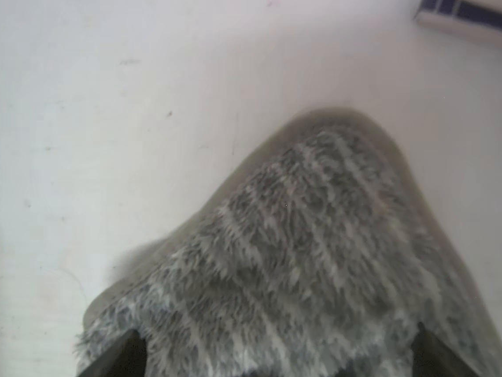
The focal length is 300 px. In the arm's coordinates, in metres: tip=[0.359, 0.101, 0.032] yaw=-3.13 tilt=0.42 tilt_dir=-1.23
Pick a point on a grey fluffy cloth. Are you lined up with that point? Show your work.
Grey fluffy cloth: at (276, 305)
Spot straight below the gripper: (273, 335)
Error right in the image: about 0.000 m
Error up in the image: about 0.009 m
Image right, in the arm's axes = (cos(yaw), sin(yaw)) = (cos(-3.13), sin(-3.13)) = (-1.000, -0.012)
Image up, in the arm's axes = (-sin(yaw), cos(yaw)) = (0.012, -1.000)
Move = error right * image right + error up * image up = 0.000 * (-1.000, -0.012) + 0.009 * (0.012, -1.000) = (0.000, -0.009) m
Target = tip + move = (0.359, 0.101) + (0.000, -0.009) = (0.359, 0.092) m
Distance to move = sqrt(0.000^2 + (-0.009)^2) = 0.009 m
Lined up (within 0.02 m)? 0.009 < 0.02, so yes
